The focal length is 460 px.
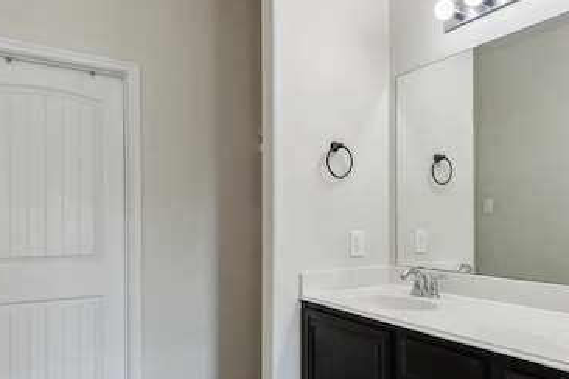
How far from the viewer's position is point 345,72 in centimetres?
221

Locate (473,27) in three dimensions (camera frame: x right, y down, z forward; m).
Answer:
(0.81, -0.69, 1.93)

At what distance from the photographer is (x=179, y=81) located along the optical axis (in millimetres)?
2797

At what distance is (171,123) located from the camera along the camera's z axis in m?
2.74

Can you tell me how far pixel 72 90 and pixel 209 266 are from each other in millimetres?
1191

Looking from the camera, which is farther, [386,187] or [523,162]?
[386,187]

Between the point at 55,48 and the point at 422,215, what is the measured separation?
2.00 metres

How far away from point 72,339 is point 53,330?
0.10 meters

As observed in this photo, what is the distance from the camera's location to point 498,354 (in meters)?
1.13

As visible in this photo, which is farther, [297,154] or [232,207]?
[232,207]

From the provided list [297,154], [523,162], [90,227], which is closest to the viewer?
[523,162]

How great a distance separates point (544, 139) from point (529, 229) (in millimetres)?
346

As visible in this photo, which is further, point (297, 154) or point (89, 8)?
point (89, 8)

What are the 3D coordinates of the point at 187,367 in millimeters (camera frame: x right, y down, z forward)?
(-562, 1052, 2676)

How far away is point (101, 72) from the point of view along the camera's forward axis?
264cm

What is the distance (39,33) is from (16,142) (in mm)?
548

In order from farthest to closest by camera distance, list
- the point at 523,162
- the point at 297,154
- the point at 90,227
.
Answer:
1. the point at 90,227
2. the point at 297,154
3. the point at 523,162

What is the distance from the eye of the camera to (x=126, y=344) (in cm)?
255

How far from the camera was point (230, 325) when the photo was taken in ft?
9.32

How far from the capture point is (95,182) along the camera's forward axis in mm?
2577

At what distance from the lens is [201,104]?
112 inches

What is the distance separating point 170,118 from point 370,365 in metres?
1.83

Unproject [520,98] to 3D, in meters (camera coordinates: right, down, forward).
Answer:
(0.94, -0.36, 1.76)
